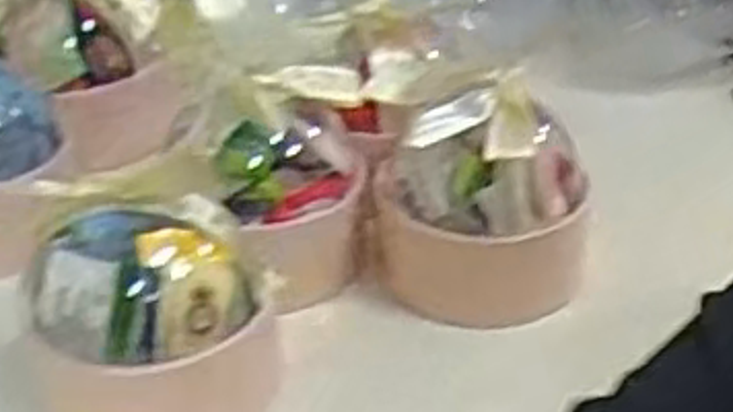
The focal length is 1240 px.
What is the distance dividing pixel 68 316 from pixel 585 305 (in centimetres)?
19.8

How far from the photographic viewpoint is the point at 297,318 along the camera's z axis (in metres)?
0.484

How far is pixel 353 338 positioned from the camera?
0.471 metres

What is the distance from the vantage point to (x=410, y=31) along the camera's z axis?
534mm

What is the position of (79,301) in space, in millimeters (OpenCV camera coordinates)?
(-92, 31, 408)

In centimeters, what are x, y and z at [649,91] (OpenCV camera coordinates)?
(14.8, -6.0, 63.5)

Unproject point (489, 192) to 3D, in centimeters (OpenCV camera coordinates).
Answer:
(4.5, -0.5, 45.3)

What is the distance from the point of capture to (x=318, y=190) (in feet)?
1.587

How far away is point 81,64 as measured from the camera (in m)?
0.577

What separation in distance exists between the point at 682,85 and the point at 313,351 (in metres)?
0.278

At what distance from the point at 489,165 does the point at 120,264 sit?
0.136m

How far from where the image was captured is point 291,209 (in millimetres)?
475

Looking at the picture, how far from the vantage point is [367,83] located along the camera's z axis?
49.7 centimetres

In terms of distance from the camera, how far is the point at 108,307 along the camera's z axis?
411 mm

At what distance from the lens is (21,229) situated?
0.504 meters
